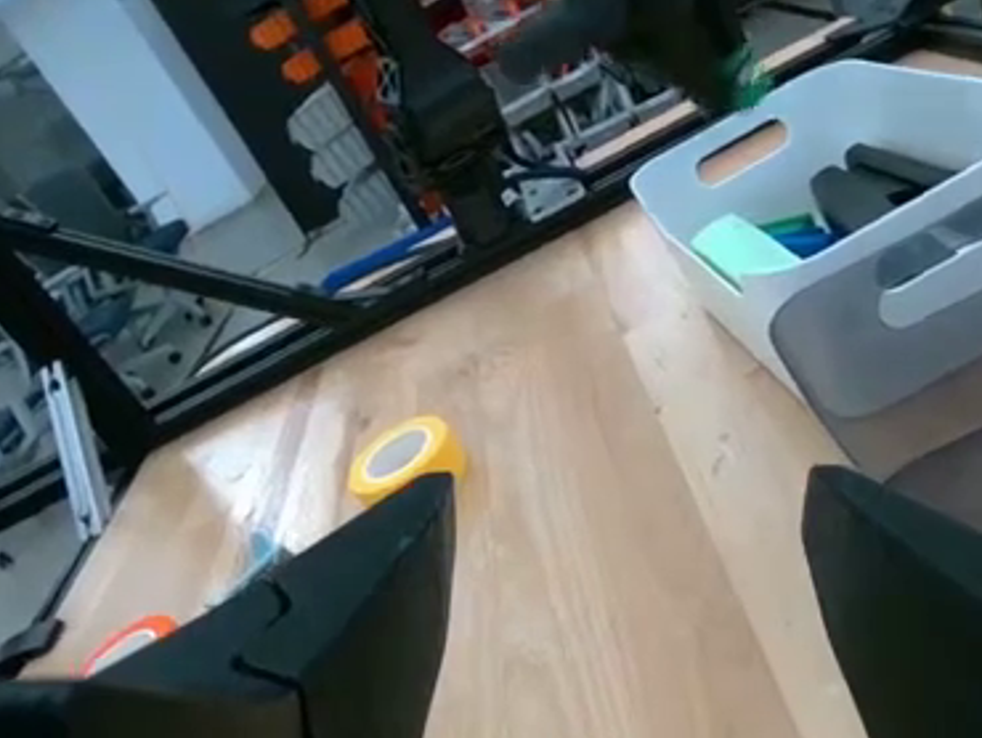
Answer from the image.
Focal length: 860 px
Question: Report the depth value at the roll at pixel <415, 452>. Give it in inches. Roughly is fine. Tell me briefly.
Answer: It's roughly 19 in from the lens.

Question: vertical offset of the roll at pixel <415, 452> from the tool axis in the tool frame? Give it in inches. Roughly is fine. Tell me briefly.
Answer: It's 6 in down.

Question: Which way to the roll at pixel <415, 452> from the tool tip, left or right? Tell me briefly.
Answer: My answer: left.

